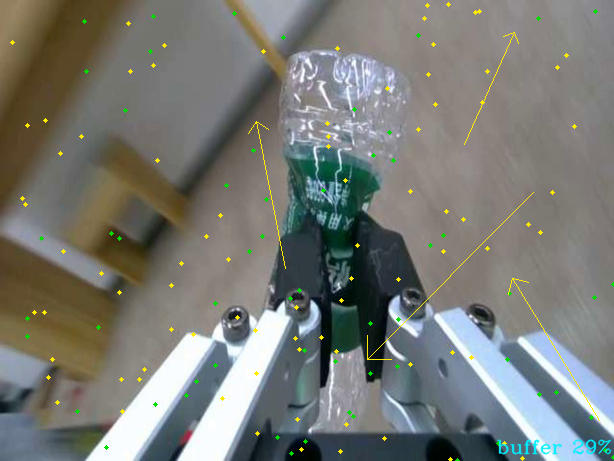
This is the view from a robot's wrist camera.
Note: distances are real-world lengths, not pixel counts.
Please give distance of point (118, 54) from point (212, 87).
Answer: 38.6 centimeters
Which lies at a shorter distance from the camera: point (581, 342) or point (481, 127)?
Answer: point (581, 342)
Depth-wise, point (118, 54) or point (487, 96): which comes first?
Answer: point (487, 96)
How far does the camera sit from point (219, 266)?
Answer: 96.6 centimeters
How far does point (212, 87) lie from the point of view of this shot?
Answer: 144.5 centimeters
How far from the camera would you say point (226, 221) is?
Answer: 105.6 centimeters
